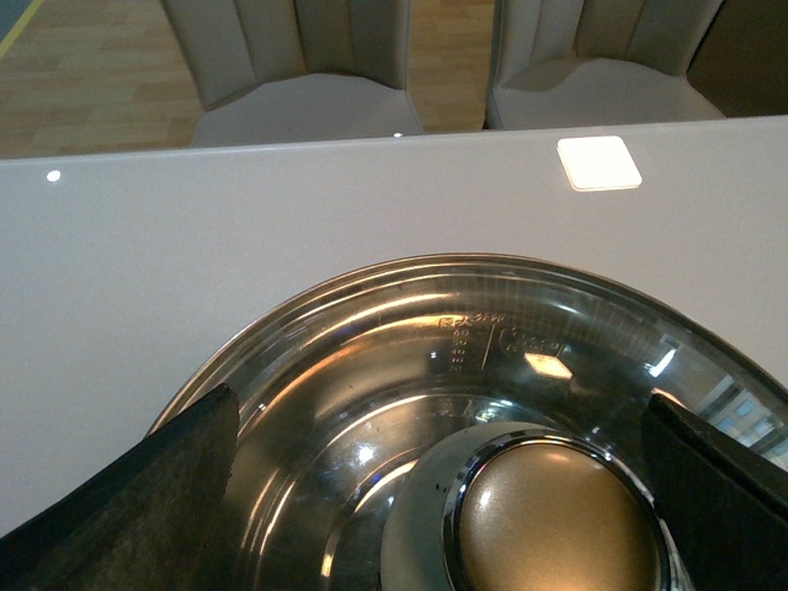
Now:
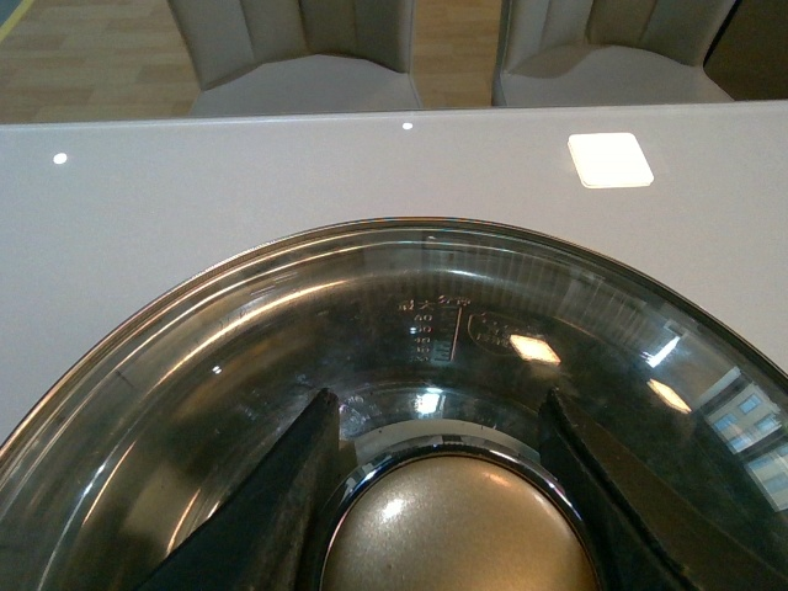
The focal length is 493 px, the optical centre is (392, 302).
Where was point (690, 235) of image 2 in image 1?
[682, 246]
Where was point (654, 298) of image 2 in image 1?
[652, 313]
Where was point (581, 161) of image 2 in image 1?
[579, 179]
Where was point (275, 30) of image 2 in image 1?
[274, 51]
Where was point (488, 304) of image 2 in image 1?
[518, 321]
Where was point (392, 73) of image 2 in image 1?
[389, 90]
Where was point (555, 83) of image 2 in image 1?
[547, 95]
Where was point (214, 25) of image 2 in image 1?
[216, 48]
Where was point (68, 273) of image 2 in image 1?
[108, 297]
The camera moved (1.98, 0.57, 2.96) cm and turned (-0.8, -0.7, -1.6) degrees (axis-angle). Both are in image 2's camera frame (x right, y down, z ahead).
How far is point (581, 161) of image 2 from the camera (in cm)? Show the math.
Same point in image 1: (579, 179)
Lens distortion: small
With the camera's turn undone = (579, 179) rotated by (0.8, 0.7, 1.6) degrees = (590, 176)
Shift in y = 176 - 161 = 15 px
Pixels from centre = 176 - 302 = -126 px
Depth = (focal length · move down - pixels from centre · move ahead) / shift = (493 · 0.57 - (-126) · 2.96) / 15 = (281.01 - (-372.96)) / 15 = 653.97 / 15 = 43.6 cm
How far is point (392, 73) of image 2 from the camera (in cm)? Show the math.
Same point in image 1: (389, 90)
Lens distortion: small
With the camera's turn undone = (389, 90) rotated by (0.8, 0.7, 1.6) degrees = (401, 82)
Shift in x = 401 - 392 = 9 px, too small to triangulate
Depth by eye ≈ 103.2 cm
